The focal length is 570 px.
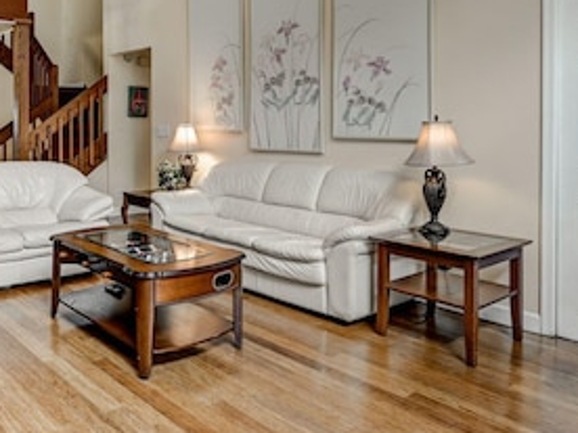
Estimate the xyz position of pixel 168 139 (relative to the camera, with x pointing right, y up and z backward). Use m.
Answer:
(-1.35, 0.86, -6.18)

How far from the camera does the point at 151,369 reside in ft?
9.34

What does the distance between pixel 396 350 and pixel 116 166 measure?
448 centimetres

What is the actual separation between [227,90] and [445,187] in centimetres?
251

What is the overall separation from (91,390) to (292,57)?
3222 mm

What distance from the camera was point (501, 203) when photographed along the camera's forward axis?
3854mm

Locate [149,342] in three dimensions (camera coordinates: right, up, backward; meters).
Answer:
(-0.67, -0.58, -2.75)

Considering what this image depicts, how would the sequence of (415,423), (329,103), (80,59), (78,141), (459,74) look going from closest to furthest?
1. (415,423)
2. (459,74)
3. (329,103)
4. (78,141)
5. (80,59)

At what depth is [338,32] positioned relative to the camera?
14.7ft

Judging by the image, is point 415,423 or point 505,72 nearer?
point 415,423

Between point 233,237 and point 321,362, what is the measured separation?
4.31 ft

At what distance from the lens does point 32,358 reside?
113 inches

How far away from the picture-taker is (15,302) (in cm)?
373

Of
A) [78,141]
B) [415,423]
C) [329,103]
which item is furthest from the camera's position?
[78,141]

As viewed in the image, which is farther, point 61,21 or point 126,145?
point 61,21

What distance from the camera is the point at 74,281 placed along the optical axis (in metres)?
4.26

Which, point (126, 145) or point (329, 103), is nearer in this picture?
point (329, 103)

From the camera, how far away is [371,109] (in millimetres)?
4371

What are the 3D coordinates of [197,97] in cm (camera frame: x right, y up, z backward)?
(-94, 123, -572)

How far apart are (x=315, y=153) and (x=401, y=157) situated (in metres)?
0.79

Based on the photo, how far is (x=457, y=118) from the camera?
3940 mm

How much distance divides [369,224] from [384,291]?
0.41 meters

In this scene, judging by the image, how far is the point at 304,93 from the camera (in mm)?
4798
